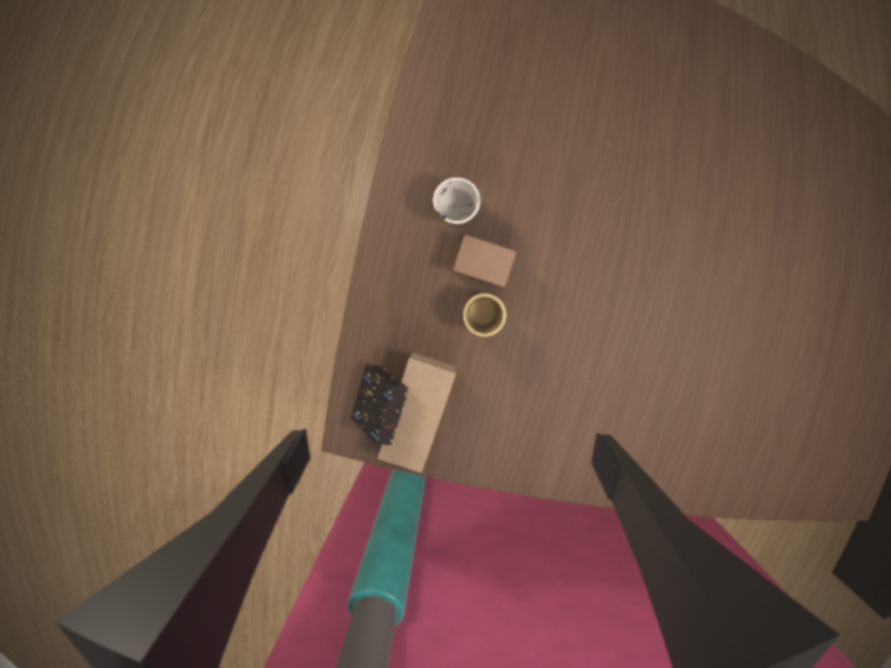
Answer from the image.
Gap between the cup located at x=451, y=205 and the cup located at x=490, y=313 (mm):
83 millimetres
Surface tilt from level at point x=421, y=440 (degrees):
0°
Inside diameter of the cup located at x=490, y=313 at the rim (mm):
42 millimetres
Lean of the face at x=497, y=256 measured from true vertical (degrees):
90°
